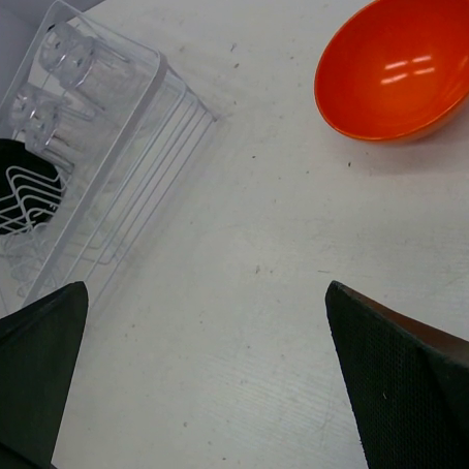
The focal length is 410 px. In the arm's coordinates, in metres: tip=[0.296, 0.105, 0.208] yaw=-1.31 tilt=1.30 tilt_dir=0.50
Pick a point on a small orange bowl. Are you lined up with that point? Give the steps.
Small orange bowl: at (402, 65)
Spot straight below the gripper: (380, 321)
Gap right in the picture ≈ 0.051 m
Gap up in the picture ≈ 0.178 m
Picture right, in the arm's axes = (cos(yaw), sin(yaw)) = (cos(-1.31), sin(-1.31)) = (0.258, -0.966)
Picture up, in the arm's axes = (-sin(yaw), cos(yaw)) = (0.966, 0.258)
Move = gap right × picture right + gap up × picture up = 0.051 × (0.258, -0.966) + 0.178 × (0.966, 0.258) = (0.185, -0.003) m
New position = tip + move = (0.296, 0.105) + (0.185, -0.003) = (0.481, 0.102) m
Distance to move = √(0.185² + (-0.003)²) = 0.185 m
Lined up (within 0.02 m)? 0.185 ≥ 0.02, so no
